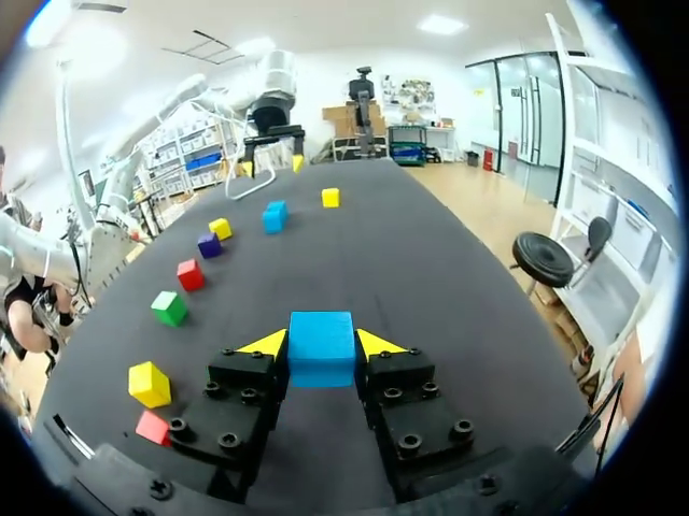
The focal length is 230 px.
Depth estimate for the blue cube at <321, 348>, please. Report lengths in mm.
88 mm.
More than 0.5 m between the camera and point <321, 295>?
No.
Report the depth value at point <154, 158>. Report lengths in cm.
274.4 cm.
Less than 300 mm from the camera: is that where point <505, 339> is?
Yes.
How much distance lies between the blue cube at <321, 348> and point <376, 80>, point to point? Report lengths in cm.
490.8 cm.
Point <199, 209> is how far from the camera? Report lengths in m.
0.583 m.
